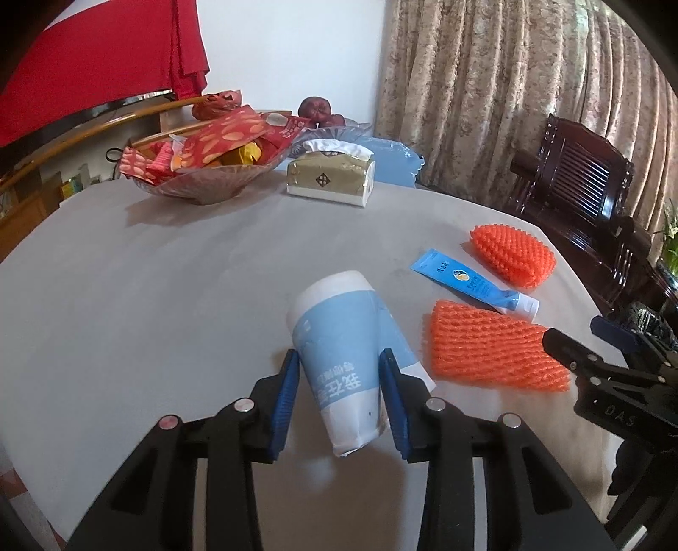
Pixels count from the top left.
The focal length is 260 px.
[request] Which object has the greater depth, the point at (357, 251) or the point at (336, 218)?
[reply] The point at (336, 218).
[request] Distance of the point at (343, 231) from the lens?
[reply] 29.4 cm.
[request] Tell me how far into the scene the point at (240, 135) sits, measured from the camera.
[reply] 27.3 cm.
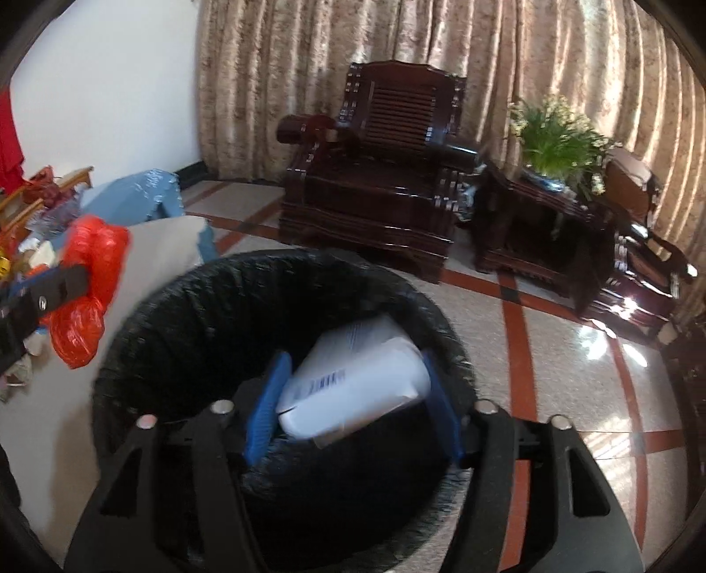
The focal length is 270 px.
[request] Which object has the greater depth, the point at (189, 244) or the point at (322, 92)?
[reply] The point at (322, 92).
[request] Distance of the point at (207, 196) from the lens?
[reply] 176.9 cm.
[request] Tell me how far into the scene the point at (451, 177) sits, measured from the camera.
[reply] 94.0 cm.
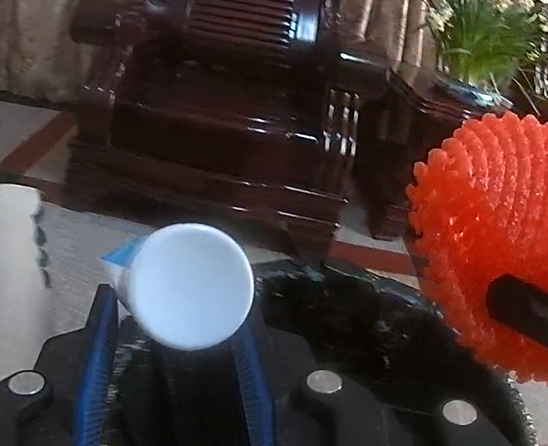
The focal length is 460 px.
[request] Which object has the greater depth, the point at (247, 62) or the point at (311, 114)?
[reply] The point at (247, 62).
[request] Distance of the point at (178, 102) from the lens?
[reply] 117.7 cm.
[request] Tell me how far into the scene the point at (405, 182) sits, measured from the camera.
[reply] 141.2 cm.
